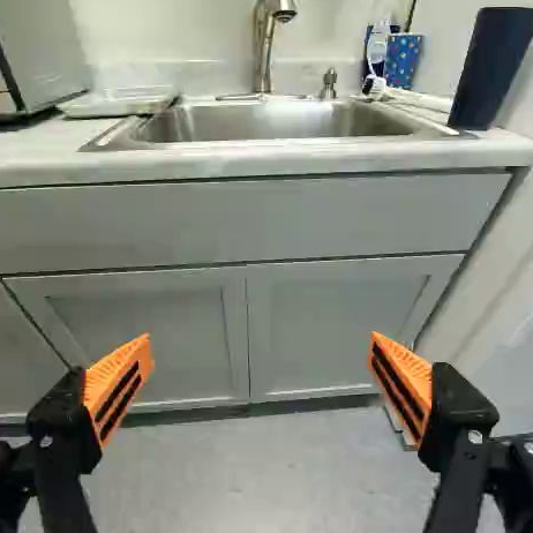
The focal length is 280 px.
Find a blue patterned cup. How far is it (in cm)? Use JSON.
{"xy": [402, 64], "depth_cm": 70.0}
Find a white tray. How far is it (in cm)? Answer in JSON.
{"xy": [113, 106], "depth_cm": 59.4}
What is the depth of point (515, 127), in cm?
46.7
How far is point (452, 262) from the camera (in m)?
0.568
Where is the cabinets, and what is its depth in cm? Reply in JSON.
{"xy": [142, 318], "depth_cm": 59.1}
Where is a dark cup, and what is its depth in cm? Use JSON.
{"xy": [496, 70], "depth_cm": 41.7}
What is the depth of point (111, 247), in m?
0.475
